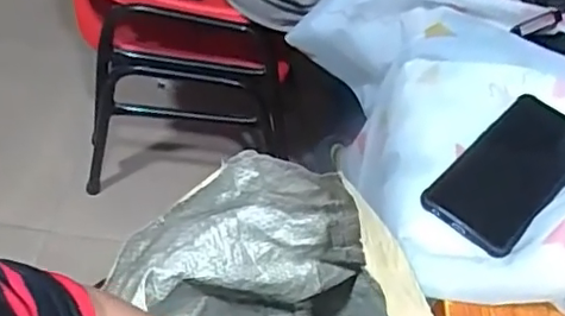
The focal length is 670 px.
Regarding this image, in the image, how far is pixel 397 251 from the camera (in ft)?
1.464

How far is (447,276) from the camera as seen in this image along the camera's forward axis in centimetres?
46.3

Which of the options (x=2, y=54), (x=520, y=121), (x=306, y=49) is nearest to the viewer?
(x=520, y=121)

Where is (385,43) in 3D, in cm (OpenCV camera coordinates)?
(10.8, -12.0, 69.6)

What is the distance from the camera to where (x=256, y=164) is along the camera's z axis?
1.571ft

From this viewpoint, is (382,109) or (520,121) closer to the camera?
(520,121)

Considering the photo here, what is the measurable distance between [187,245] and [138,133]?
2.678 feet

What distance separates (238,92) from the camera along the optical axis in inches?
40.23

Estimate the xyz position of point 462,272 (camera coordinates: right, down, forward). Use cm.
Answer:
(12.5, 8.0, 46.2)

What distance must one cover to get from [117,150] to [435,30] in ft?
2.763

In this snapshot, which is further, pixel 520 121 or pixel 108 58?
pixel 108 58

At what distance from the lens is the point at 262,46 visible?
38.73 inches

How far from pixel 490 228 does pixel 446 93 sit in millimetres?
134

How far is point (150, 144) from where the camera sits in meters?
1.283

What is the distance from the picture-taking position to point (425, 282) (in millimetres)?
463

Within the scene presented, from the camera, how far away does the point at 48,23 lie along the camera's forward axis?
4.673ft

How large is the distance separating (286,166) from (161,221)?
3.70 inches

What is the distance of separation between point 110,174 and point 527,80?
844mm

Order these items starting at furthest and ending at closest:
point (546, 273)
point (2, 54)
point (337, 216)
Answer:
point (2, 54) > point (337, 216) > point (546, 273)

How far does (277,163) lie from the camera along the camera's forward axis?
470mm

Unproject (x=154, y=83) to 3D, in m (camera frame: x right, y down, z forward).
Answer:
(-0.195, -0.113, 1.014)

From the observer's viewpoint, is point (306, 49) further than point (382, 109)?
Yes

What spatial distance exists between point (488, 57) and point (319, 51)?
0.186 metres
